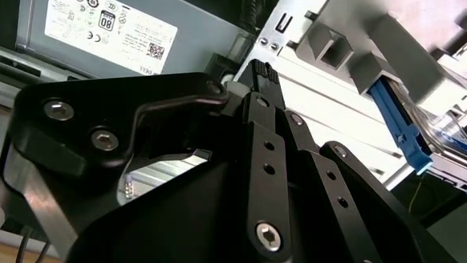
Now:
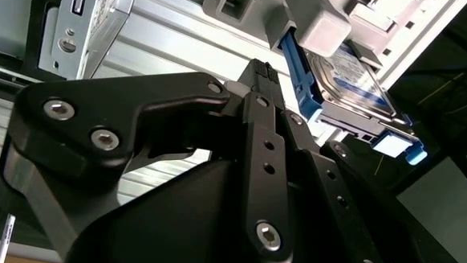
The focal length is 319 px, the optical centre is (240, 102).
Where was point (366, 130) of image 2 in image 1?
[464, 180]
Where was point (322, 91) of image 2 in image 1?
[429, 143]
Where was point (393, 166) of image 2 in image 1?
[430, 193]
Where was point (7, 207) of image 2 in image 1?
on the gripper
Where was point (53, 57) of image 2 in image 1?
hidden
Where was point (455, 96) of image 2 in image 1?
out of view
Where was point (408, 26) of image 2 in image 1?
out of view
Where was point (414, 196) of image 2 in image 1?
[451, 227]
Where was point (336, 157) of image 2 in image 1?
on the gripper
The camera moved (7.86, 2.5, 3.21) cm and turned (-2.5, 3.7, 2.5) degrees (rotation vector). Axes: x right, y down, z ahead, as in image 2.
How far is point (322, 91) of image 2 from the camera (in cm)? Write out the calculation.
In image 1: (429, 143)
Lens distortion: small
Without the rotation = (429, 143) rotated by (2.5, -3.7, -2.5) degrees = (403, 120)
Parallax in x = 403 − 322 = 81 px
Pixels from centre = 403 − 240 = 163 px
Depth = (focal length × move right − pixels from centre × move ahead) ÷ parallax = (319 × 7.86 − 163 × 3.21) ÷ 81 = (2507.34 − 523.23) ÷ 81 = 1984.11 ÷ 81 = 24.5 cm
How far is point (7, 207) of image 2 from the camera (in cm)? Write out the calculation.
In image 1: it moves with the camera, so can't triangulate
Depth by eye ≈ 8.0 cm
